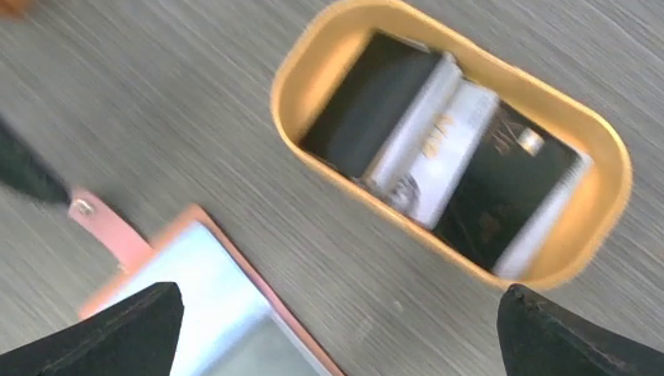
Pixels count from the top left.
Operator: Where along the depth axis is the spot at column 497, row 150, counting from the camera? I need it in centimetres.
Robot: Roughly 30.9cm.
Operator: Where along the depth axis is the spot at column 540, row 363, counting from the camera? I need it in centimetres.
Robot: Roughly 11.3cm.
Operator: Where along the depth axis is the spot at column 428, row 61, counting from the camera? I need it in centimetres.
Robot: Roughly 31.8cm.
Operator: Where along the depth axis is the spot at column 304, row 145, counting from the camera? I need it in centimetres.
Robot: Roughly 33.0cm.
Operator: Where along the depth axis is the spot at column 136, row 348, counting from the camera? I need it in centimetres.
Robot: Roughly 11.7cm.
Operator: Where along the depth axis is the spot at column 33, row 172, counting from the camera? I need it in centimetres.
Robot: Roughly 19.0cm.
